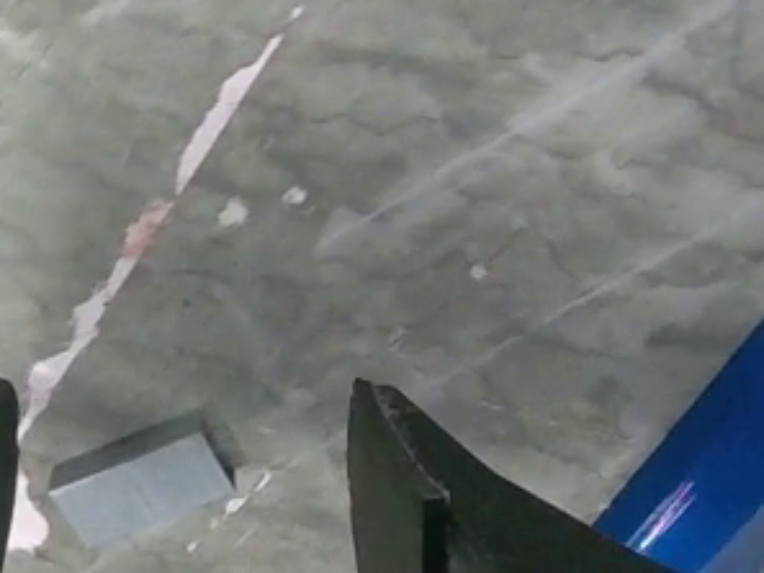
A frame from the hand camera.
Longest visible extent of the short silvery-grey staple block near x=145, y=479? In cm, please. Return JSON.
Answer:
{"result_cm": 2.7}
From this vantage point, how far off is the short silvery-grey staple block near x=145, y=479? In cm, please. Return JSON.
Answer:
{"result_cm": 17.3}
